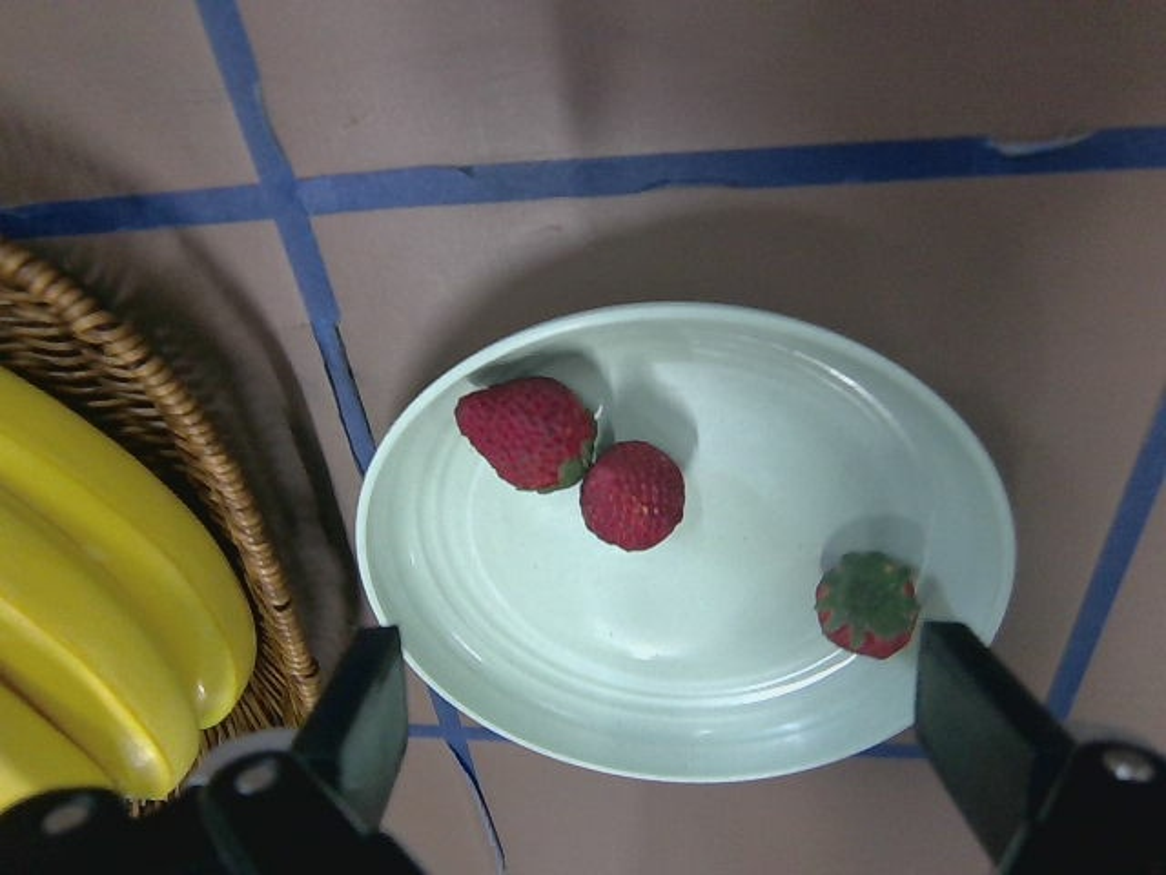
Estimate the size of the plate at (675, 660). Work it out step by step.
Real span ≈ 18.7 cm
Edges: (357, 542), (1013, 542)
Apparent span = 1013 - 357 = 656 px
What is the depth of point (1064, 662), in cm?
29.7
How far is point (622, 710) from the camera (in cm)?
31.7
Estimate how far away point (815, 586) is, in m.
0.278
